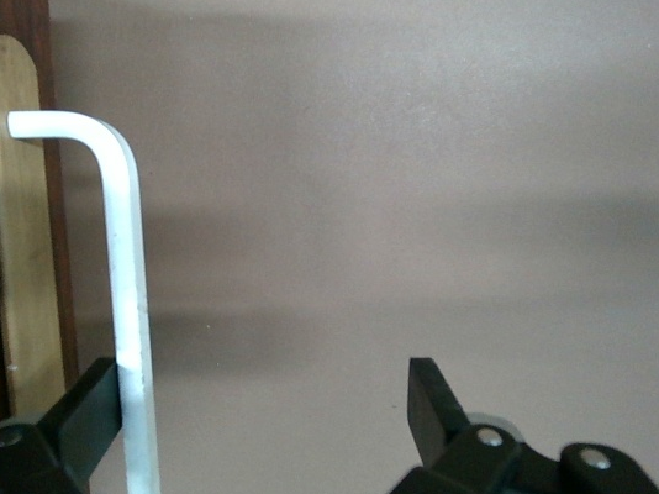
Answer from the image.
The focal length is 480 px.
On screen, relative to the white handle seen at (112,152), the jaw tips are lower.
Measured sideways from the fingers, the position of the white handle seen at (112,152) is 4 cm to the left.
